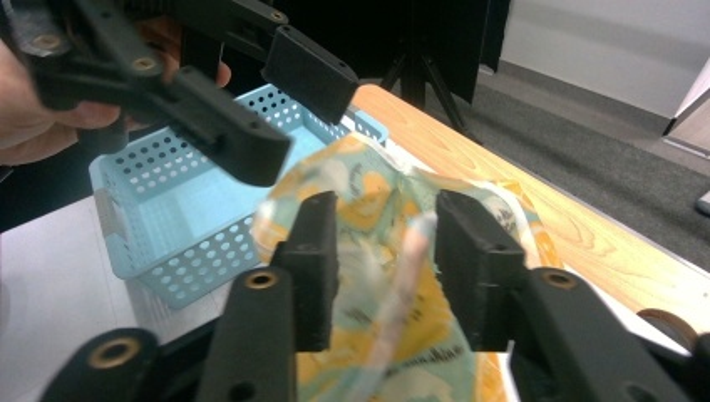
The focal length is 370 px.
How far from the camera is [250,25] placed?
15.7cm

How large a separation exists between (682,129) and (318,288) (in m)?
1.791

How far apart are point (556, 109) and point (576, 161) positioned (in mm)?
340

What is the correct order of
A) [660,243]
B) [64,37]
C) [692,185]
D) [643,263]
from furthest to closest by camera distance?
[692,185]
[660,243]
[643,263]
[64,37]

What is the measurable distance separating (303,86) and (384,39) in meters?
1.436

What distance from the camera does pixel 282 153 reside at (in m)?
0.117

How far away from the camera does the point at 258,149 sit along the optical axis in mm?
112

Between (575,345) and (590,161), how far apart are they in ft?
5.027

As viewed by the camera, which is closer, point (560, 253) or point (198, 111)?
point (198, 111)

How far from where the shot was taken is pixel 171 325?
0.359 meters

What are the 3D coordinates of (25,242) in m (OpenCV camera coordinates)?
(-0.422, 0.053, 0.464)

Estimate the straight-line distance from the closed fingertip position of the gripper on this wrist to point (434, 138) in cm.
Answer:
45.7

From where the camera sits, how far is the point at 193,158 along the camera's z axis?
19.63 inches

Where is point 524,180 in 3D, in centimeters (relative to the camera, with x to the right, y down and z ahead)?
(21.7, -2.6, 46.1)

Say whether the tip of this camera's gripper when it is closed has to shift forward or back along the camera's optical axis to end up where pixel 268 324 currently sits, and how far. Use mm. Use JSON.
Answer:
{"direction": "back", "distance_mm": 59}

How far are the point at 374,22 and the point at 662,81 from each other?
1.054 m

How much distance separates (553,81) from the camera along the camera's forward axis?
159.9 centimetres

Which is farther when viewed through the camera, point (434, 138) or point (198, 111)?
point (434, 138)

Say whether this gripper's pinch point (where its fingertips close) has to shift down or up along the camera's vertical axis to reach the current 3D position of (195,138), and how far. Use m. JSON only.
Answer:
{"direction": "up", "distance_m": 0.026}

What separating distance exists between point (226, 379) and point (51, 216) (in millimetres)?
597

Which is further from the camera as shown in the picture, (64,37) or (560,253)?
(560,253)

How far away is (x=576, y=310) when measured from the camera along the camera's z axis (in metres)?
0.057

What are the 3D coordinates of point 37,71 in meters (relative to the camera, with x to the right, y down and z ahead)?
(-0.089, -0.036, 0.101)

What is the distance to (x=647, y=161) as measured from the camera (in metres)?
1.290

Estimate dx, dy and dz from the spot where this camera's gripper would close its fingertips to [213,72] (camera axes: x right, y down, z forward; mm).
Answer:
(-79, -70, 69)

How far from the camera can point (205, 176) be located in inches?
20.06

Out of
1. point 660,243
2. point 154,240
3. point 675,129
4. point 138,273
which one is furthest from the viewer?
point 675,129
